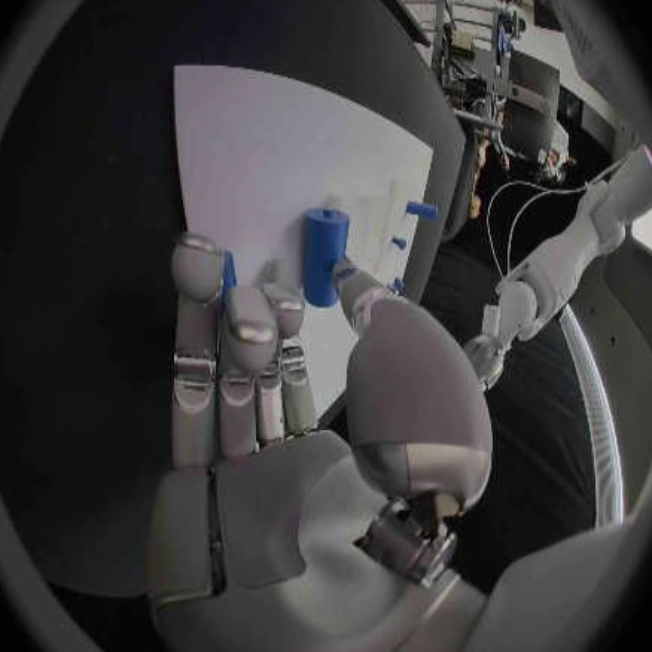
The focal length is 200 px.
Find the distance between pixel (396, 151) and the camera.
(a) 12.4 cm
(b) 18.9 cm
b
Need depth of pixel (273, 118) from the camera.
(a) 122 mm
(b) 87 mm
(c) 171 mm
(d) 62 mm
b
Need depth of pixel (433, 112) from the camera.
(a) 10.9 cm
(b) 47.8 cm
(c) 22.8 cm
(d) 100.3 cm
c
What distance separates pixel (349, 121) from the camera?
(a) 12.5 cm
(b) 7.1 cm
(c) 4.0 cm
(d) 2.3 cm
a
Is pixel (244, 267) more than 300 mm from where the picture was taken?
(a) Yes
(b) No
b
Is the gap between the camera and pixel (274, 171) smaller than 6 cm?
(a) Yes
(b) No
b
